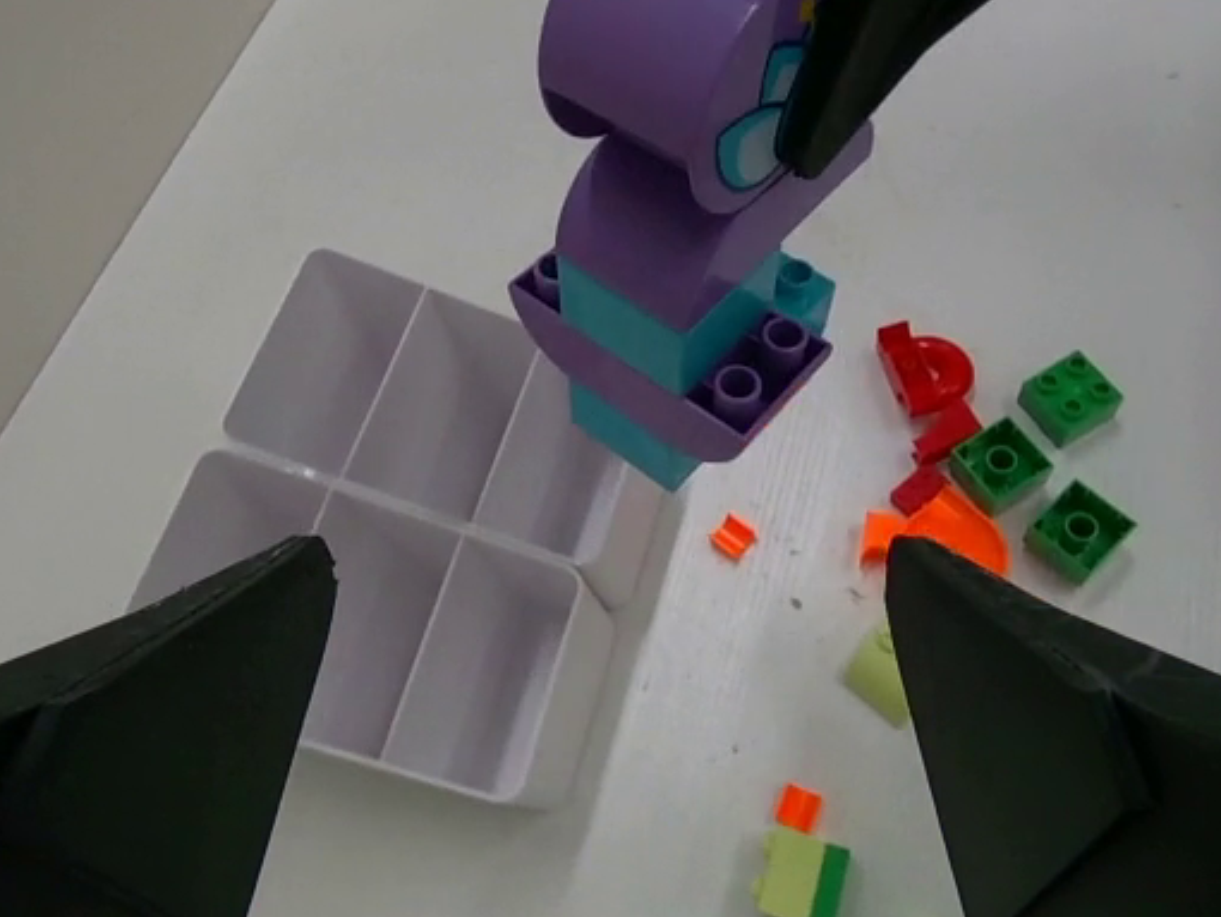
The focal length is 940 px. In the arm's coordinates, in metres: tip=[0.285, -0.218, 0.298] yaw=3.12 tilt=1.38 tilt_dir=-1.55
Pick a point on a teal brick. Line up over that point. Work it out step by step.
Teal brick: pixel (664, 465)
Spot straight below the gripper: (772, 801)
Error right in the picture ≈ 0.000 m
Error up in the picture ≈ 0.043 m
Picture right, in the arm's axes = (cos(yaw), sin(yaw)) = (cos(3.12), sin(3.12)) = (-1.000, 0.022)
Picture up, in the arm's axes = (-sin(yaw), cos(yaw)) = (-0.022, -1.000)
Move = error right × picture right + error up × picture up = 0.000 × (-1.000, 0.022) + 0.043 × (-0.022, -1.000) = (-0.001, -0.043) m
Goal = tip + move = (0.285, -0.218) + (-0.001, -0.043) = (0.284, -0.261) m
Distance to move = √((-0.001)² + (-0.043)²) = 0.043 m
Lined up before moving (within 0.02 m)? 0.043 ≥ 0.02, so no
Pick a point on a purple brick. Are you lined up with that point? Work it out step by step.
Purple brick: pixel (681, 10)
Spot straight below the gripper: (772, 801)
Error right in the picture ≈ 0.024 m (measured in the arm's xy plane; from this camera angle, the point appears left of the landing spot)
Error up in the picture ≈ 0.062 m
Picture right, in the arm's axes = (cos(yaw), sin(yaw)) = (cos(3.12), sin(3.12)) = (-1.000, 0.022)
Picture up, in the arm's axes = (-sin(yaw), cos(yaw)) = (-0.022, -1.000)
Move = error right × picture right + error up × picture up = 0.024 × (-1.000, 0.022) + 0.062 × (-0.022, -1.000) = (-0.025, -0.061) m
Goal = tip + move = (0.285, -0.218) + (-0.025, -0.061) = (0.260, -0.279) m
Distance to move = √((-0.025)² + (-0.061)²) = 0.066 m
Lined up (within 0.02 m)? 0.066 ≥ 0.02, so no
